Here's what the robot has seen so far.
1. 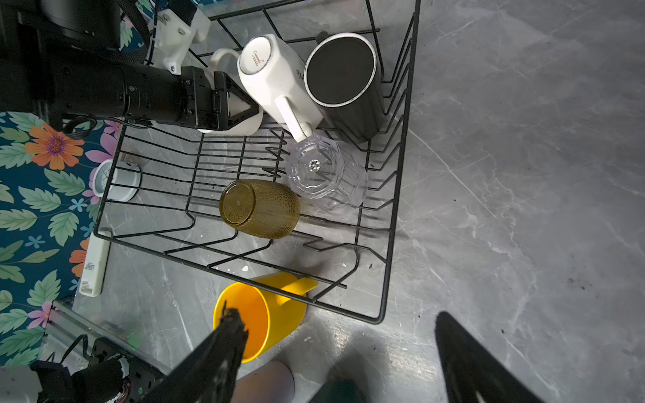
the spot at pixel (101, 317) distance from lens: 48.8 cm
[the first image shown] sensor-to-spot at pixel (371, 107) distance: 25.3 cm
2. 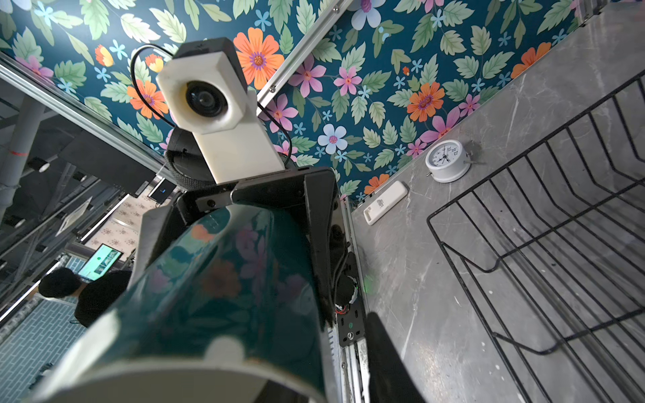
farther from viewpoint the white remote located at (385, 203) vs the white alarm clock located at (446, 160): the white remote
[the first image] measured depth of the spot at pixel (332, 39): 24.3 cm
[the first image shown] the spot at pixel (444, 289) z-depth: 27.8 cm
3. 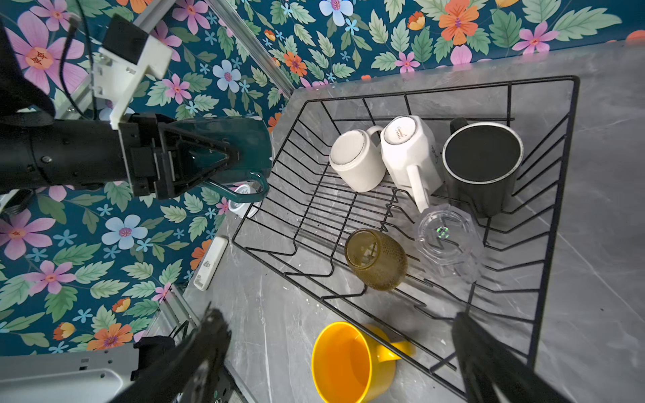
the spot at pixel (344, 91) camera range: 66.2 cm
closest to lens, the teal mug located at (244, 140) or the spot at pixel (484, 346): the spot at pixel (484, 346)
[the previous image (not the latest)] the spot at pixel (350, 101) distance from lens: 61.0 cm
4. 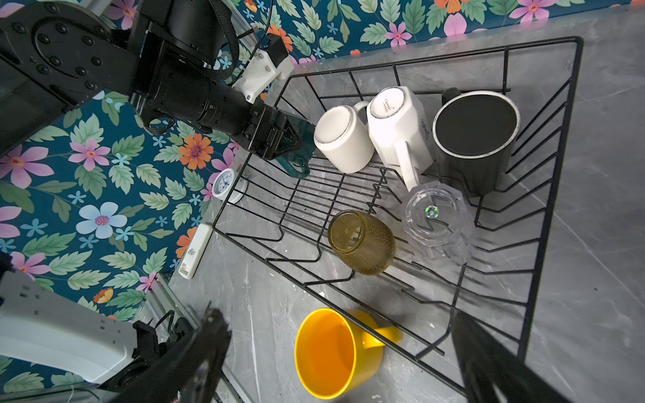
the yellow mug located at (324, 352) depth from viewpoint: 30.6 cm
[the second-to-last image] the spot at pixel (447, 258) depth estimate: 24.3 cm
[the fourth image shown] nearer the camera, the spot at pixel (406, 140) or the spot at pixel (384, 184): the spot at pixel (406, 140)
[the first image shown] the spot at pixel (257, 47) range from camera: 26.1 cm
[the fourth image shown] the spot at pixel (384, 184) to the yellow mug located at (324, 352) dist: 24.6 cm
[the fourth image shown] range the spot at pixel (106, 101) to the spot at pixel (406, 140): 69.7 cm
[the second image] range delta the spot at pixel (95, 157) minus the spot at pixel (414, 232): 17.9 cm
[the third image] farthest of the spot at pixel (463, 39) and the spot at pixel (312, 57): the spot at pixel (312, 57)
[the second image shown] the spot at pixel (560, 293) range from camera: 29.3 cm
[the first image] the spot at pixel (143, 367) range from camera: 41.2 cm
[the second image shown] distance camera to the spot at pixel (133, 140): 61.2 cm
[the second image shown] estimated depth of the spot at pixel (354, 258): 58.7 cm
